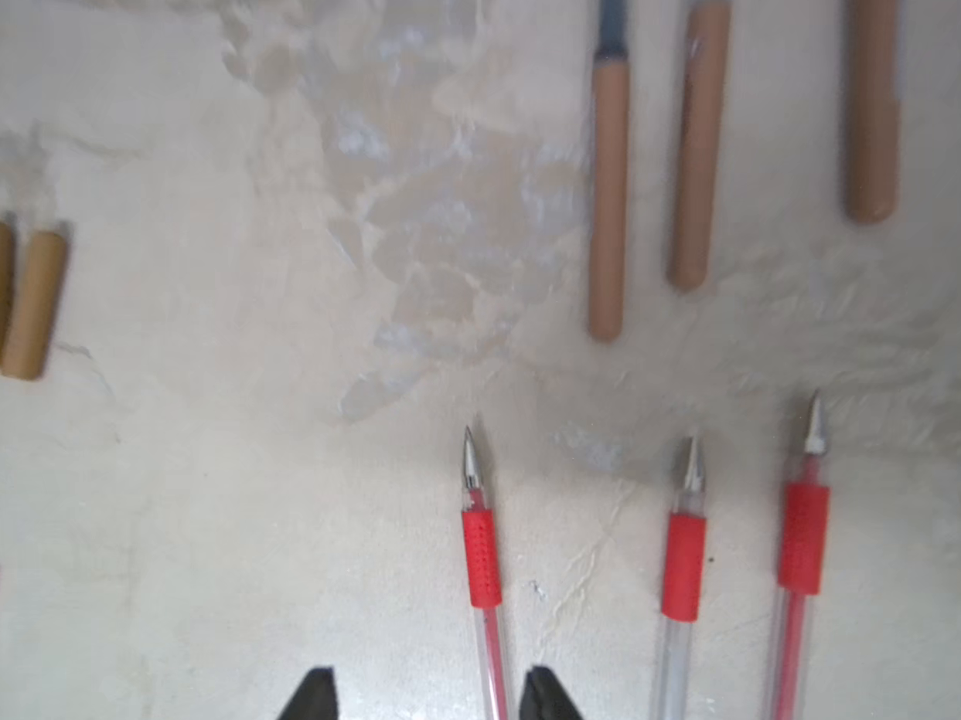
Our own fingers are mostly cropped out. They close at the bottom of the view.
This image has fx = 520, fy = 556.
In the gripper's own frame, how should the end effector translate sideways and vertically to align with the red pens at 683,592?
It's 7.8 cm right and 3.0 cm down.
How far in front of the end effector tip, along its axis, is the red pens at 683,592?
About 5.5 cm along the axis.
